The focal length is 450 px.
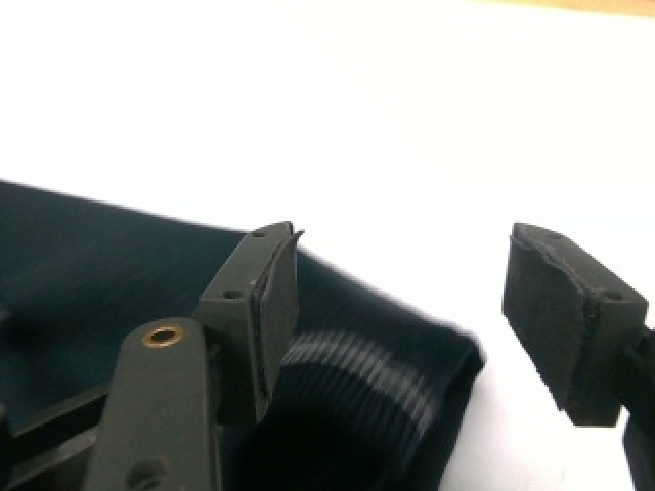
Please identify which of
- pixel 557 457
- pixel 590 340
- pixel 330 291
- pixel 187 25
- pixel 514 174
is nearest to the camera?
pixel 590 340

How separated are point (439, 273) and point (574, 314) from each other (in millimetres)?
106

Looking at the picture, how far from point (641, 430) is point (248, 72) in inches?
11.37

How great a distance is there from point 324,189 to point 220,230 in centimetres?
5.5

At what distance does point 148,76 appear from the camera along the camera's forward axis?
0.987 feet

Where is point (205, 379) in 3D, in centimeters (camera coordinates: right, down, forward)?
(-1.7, 1.8, 6.3)

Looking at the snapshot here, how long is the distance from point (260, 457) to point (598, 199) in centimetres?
18.3

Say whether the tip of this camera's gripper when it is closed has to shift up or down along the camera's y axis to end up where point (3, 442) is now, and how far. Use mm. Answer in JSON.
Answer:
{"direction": "down", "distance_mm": 19}

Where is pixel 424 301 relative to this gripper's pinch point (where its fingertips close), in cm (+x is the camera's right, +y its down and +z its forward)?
(2.0, 1.6, 6.3)

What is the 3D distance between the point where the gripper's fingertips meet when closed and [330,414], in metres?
0.052

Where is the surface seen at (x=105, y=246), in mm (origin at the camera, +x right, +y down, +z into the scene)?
(-94, 0, 198)

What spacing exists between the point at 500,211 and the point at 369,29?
0.190m

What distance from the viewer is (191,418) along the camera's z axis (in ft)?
0.182

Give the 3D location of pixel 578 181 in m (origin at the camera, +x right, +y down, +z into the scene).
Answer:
(0.123, -0.032, 0.208)

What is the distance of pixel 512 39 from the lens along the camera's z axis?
0.967 feet

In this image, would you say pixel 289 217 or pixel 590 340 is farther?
pixel 289 217

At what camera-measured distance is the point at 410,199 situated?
21.1 centimetres

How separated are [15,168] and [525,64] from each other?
0.302 meters

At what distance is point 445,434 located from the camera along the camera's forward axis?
0.127 m

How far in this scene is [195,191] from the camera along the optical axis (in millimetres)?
227

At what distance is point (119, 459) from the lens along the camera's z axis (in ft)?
0.164

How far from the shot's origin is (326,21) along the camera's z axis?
33.3 cm

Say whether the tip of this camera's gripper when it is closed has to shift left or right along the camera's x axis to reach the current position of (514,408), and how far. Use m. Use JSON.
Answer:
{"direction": "right", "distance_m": 0.045}

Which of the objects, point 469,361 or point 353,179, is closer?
point 469,361

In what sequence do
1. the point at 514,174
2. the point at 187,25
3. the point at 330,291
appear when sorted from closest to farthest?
the point at 330,291, the point at 514,174, the point at 187,25

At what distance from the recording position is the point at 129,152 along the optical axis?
0.251 meters

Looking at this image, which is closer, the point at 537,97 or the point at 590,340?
the point at 590,340
